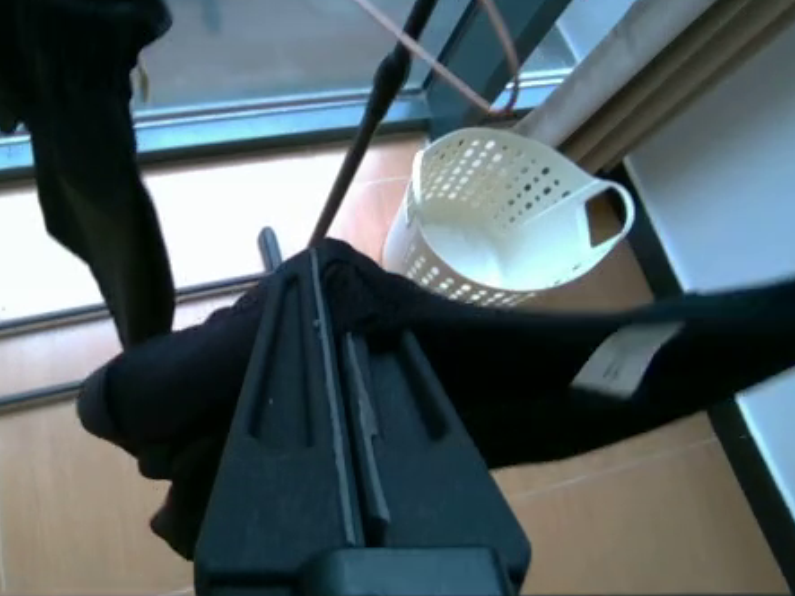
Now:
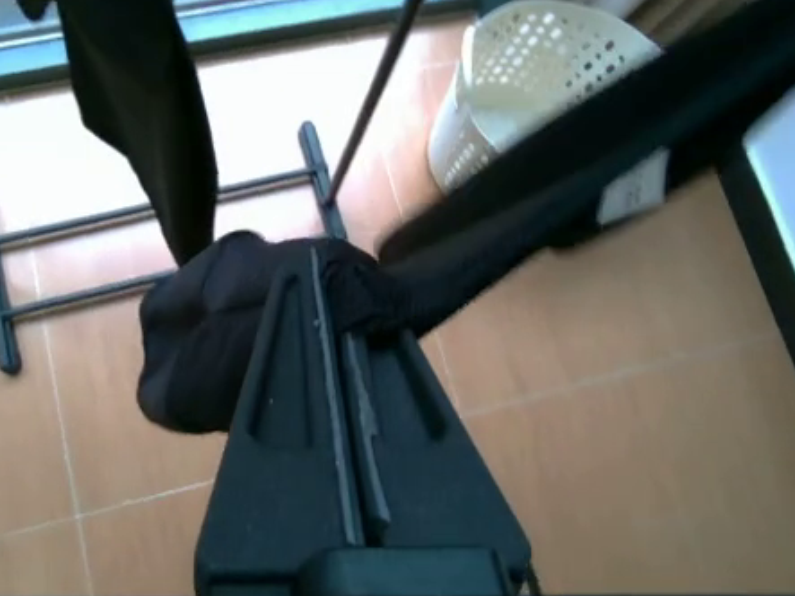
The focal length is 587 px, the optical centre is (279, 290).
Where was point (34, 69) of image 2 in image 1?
[3, 168]
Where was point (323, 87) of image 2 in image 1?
[282, 195]
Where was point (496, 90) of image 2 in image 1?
[445, 205]
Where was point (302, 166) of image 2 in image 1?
[261, 270]
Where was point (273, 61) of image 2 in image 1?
[236, 171]
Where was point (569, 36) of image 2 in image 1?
[509, 161]
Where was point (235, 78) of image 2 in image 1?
[196, 184]
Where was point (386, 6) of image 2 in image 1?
[343, 125]
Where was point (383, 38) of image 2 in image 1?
[341, 152]
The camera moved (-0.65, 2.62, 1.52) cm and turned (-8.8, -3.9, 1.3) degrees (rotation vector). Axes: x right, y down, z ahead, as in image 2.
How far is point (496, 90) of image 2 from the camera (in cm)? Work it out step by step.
Same point in image 1: (445, 205)
Lens distortion: small
With the camera's turn undone = (445, 205) rotated by (8.8, 3.9, -1.3) degrees = (493, 103)
Parallax in y = 103 - 90 = 13 px
Pixels from centre = 103 - 290 = -187 px
Depth = (focal length * move down - pixels from centre * move ahead) / parallax = (587 * 2.62 - (-187) * 1.52) / 13 = (1537.94 - (-284.24)) / 13 = 1822.18 / 13 = 140.2 cm
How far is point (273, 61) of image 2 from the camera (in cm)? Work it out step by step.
Same point in image 1: (236, 171)
Lens distortion: small
With the camera's turn undone = (236, 171) rotated by (8.8, 3.9, -1.3) degrees = (271, 74)
Parallax in y = 74 - 61 = 13 px
Pixels from centre = 74 - 290 = -216 px
Depth = (focal length * move down - pixels from centre * move ahead) / parallax = (587 * 2.62 - (-216) * 1.52) / 13 = (1537.94 - (-328.32)) / 13 = 1866.26 / 13 = 143.6 cm
